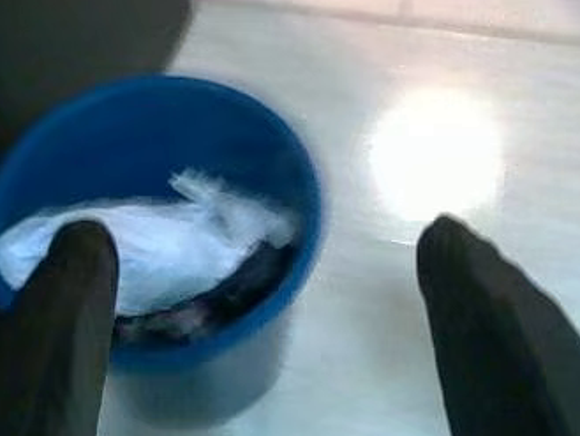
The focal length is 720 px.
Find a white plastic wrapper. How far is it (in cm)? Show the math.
Pixel: (178, 246)
Edge pixels: (133, 201), (164, 308)
Span in pixels = √((164 − 133)² + (308 − 201)²) = 111 px
Physical span ≈ 9.6 cm
Distance from the camera = focal length × physical span / span in pixels = 720 × 9.6 / 111 = 62.3 cm
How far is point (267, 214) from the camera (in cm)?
67.3
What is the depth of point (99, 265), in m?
0.093
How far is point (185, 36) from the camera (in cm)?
106.0
